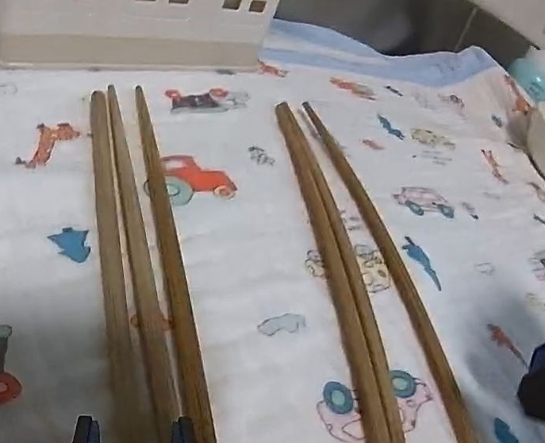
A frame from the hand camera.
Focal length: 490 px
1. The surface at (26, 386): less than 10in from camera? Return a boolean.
true
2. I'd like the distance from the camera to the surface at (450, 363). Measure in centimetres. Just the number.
20.6
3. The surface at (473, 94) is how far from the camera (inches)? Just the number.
21.7
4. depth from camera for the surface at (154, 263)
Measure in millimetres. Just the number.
179
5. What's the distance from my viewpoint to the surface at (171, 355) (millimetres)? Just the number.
152
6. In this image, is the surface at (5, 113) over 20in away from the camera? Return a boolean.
false
